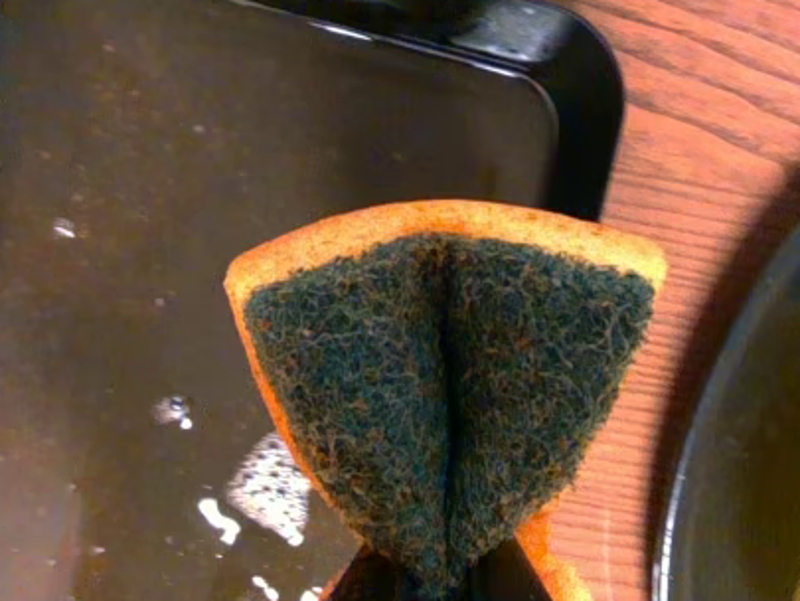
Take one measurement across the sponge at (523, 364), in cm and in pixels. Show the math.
Physical size ≈ 4.8 cm
Edges: (310, 479), (653, 295)
Size in pixels = √((653 − 310)² + (479 − 295)²) = 389 px
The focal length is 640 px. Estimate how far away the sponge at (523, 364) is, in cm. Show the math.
Depth = focal length × physical size ÷ size in pixels = 640 × 4.8 ÷ 389 = 7.9 cm
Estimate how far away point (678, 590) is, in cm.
22.2
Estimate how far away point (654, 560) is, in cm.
22.0
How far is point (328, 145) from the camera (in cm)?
19.9
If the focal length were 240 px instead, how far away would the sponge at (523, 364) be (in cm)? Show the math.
Depth = focal length × physical size ÷ size in pixels = 240 × 4.8 ÷ 389 = 3.0 cm
